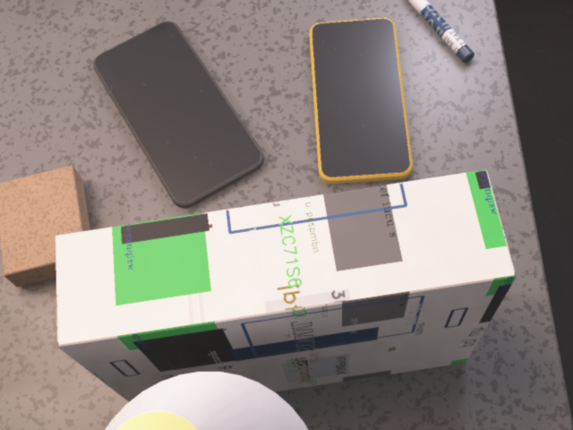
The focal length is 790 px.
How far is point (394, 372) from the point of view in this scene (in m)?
0.52

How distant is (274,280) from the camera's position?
0.38 metres

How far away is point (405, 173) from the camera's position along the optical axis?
0.58 meters

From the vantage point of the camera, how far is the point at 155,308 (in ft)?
1.23

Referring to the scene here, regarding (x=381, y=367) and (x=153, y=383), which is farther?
(x=381, y=367)

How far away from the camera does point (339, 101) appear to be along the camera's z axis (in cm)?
60.6

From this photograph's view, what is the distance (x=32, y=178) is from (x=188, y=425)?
0.41 m

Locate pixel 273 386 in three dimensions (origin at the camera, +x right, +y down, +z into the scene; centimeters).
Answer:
(-0.8, 11.1, 51.1)

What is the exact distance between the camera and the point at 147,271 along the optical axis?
0.38 metres

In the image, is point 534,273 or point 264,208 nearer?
point 264,208

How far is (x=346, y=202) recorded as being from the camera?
39.1 centimetres

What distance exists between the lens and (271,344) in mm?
418

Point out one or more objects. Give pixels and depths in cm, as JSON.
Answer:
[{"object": "phone", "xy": [359, 101], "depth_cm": 60.5}]

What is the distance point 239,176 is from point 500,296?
0.25 meters

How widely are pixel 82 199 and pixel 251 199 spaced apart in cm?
12.5

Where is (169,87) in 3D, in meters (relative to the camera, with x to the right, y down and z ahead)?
(-0.092, -0.101, 0.622)

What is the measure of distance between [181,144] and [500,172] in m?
0.24

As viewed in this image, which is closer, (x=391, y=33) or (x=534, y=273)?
(x=534, y=273)
